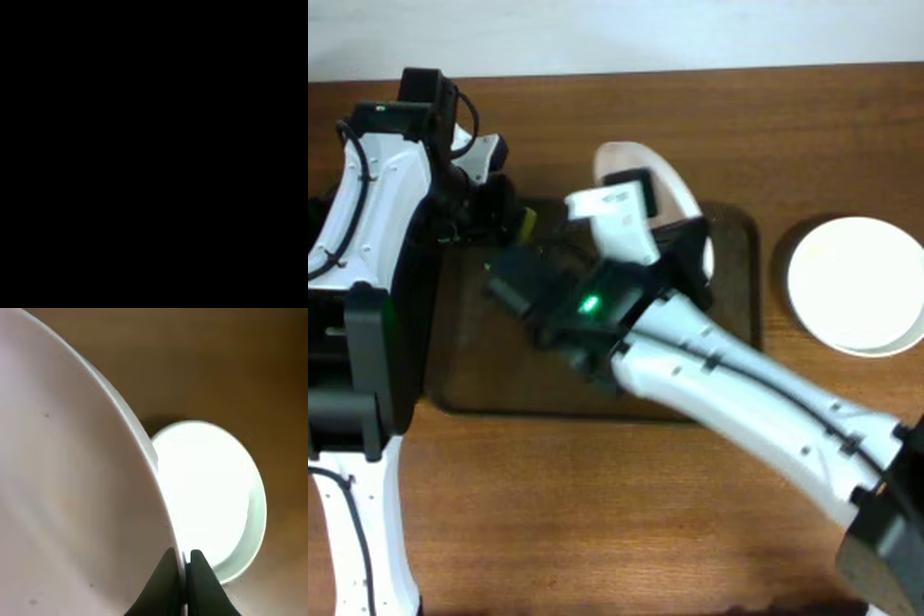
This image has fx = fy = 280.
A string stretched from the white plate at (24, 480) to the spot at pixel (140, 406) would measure 25.3 centimeters.
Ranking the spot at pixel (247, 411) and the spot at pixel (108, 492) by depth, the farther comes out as the spot at pixel (247, 411).
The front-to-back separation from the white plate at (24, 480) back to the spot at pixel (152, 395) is 25.1 centimeters.
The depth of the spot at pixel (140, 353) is 38.8 centimeters.
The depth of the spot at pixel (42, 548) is 12.8 centimeters.
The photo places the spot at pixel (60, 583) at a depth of 12.8 centimeters.
